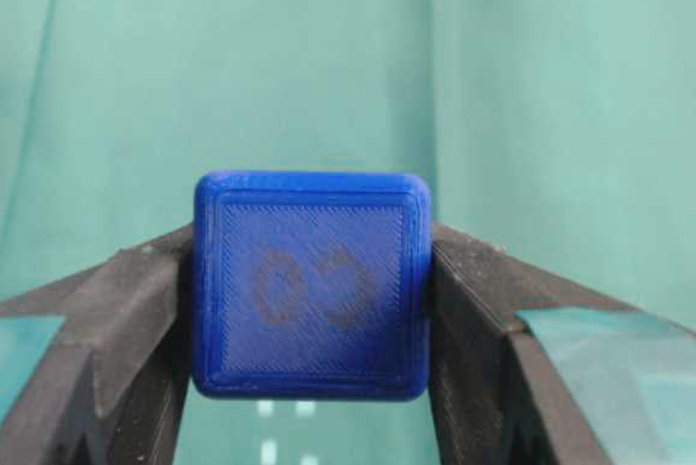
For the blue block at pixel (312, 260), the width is 41 mm.
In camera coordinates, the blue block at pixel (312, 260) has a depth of 137 mm.
